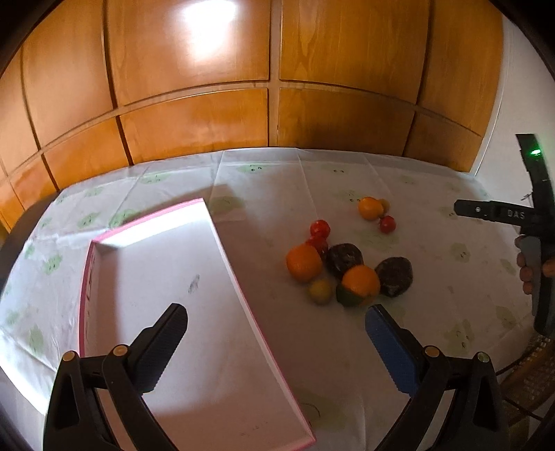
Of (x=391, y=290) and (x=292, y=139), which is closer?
(x=391, y=290)

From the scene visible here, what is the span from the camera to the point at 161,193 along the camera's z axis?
1.085 feet

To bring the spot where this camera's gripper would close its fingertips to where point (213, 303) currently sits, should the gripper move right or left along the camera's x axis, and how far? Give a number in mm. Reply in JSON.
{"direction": "left", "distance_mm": 63}

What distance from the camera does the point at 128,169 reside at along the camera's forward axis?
1.339 ft

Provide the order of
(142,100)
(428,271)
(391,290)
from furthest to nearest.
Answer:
(142,100)
(428,271)
(391,290)

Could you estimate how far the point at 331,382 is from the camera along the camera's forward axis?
0.506ft

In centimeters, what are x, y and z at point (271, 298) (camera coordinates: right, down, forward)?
(-0.5, 5.7, 21.3)

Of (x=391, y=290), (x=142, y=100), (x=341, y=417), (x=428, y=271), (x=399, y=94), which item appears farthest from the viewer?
(x=399, y=94)

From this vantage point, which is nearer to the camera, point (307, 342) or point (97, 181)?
point (307, 342)

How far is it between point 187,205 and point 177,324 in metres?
0.207

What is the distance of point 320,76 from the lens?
1.135 feet

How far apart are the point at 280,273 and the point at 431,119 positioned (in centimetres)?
59.7

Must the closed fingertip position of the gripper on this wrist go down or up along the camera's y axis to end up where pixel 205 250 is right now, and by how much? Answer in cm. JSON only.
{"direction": "up", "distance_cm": 2.5}

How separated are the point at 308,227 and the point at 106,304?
0.281 meters

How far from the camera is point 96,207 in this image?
0.315m

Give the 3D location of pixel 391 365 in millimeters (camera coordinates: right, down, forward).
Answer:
(50, 53, 71)

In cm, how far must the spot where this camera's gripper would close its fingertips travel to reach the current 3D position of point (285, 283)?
9.5

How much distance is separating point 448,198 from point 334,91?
1.189 ft

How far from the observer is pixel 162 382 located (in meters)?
0.143

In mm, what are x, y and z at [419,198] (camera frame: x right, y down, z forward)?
(296, -91, 362)

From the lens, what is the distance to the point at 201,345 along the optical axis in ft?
0.567

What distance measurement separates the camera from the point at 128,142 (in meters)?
0.396

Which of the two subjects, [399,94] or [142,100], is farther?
[399,94]

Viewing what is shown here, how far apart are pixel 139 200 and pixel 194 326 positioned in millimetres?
263

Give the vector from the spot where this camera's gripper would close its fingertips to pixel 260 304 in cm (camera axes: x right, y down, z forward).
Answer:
(-1.5, 2.7, 7.7)

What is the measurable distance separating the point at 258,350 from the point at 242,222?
0.170m

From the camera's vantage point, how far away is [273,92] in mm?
375
